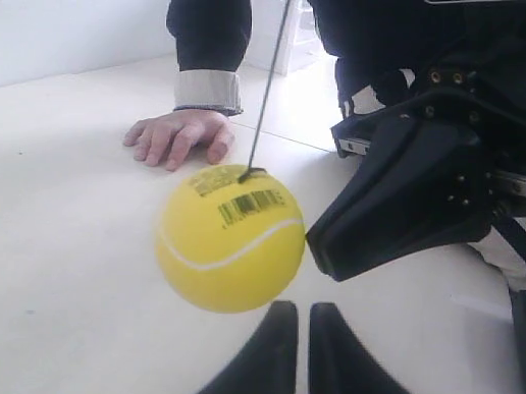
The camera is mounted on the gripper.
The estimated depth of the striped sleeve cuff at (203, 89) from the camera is 67.1 centimetres.
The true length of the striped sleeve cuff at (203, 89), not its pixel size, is 8.5 centimetres.
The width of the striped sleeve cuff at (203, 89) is 5.0 centimetres.
